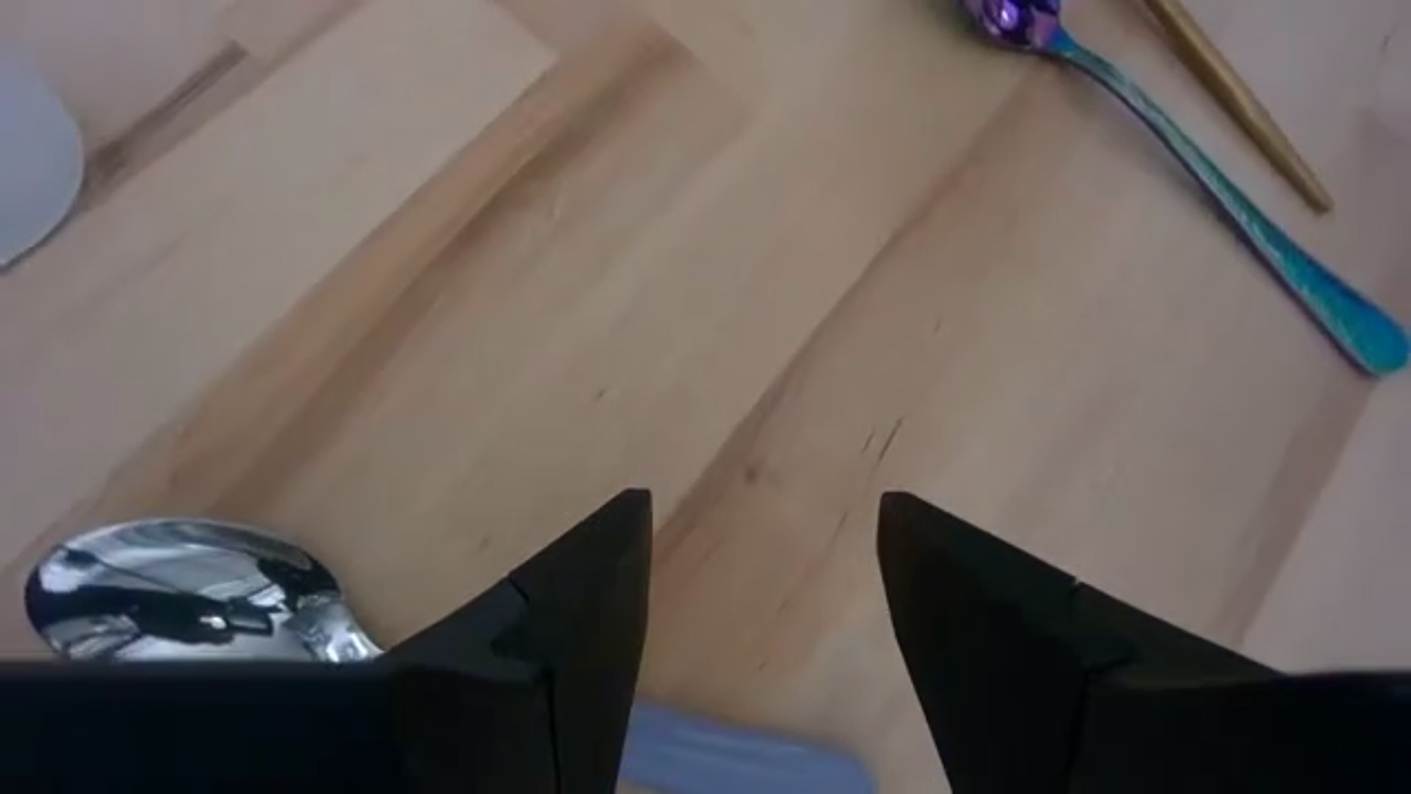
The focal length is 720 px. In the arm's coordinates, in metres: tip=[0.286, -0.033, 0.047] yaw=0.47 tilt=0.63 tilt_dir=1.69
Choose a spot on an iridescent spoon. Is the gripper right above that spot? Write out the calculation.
Iridescent spoon: pixel (1345, 320)
Where the gripper would land: (696, 545)
Offset right in the image ≈ 0.197 m
Offset up in the image ≈ 0.065 m
Image right, in the arm's axes = (cos(yaw), sin(yaw)) = (cos(0.47), sin(0.47)) = (0.892, 0.453)
Image up, in the arm's axes = (-sin(yaw), cos(yaw)) = (-0.453, 0.892)
Move = offset right · image right + offset up · image up = 0.197 · (0.892, 0.453) + 0.065 · (-0.453, 0.892) = (0.146, 0.147) m
New position = tip + move = (0.286, -0.033) + (0.146, 0.147) = (0.432, 0.114) m
Distance to move = √(0.146² + 0.147²) = 0.207 m
Lined up (within 0.02 m)? 0.207 ≥ 0.02, so no
